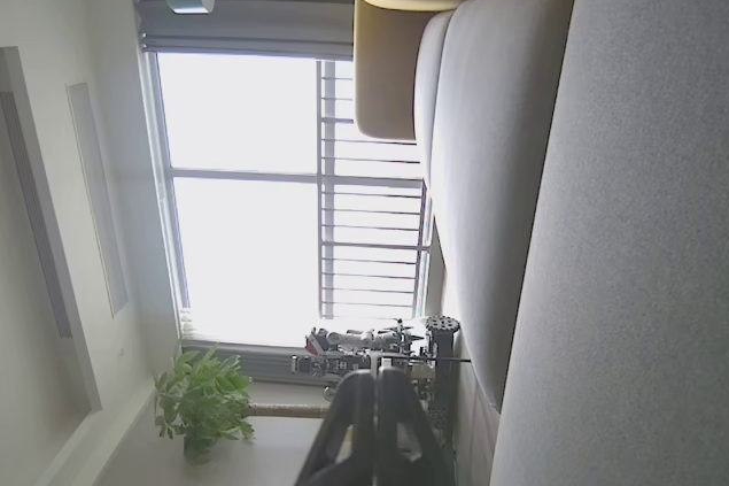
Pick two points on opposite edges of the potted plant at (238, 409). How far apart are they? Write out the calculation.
Real size ≈ 55.4 cm
Endpoints: (218, 355), (249, 439)
Apparent size = sqrt((249 - 218)^2 + (439 - 355)^2) = 90 px
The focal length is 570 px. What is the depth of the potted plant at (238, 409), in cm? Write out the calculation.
Depth = focal length * real size / apparent size = 570 * 55.4 / 90 = 350.9 cm
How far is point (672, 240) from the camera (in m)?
0.220
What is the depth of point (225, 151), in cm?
370.3
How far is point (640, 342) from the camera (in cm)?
24.9
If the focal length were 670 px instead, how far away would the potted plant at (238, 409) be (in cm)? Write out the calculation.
Depth = focal length * real size / apparent size = 670 * 55.4 / 90 = 412.4 cm
